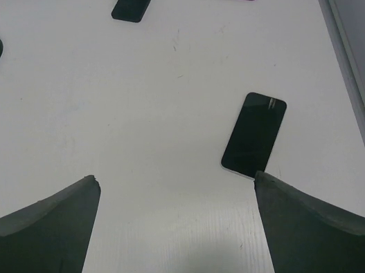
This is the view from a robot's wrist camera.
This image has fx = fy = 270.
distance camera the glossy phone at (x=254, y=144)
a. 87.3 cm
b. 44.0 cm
b.
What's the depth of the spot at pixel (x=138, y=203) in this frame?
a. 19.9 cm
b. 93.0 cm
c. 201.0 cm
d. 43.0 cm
d.
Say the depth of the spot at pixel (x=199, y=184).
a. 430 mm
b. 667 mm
a.
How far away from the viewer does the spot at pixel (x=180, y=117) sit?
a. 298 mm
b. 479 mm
b.
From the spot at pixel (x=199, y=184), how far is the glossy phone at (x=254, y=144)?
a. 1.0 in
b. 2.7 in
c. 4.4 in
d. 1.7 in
c.
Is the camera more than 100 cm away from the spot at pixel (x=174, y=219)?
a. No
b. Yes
a.
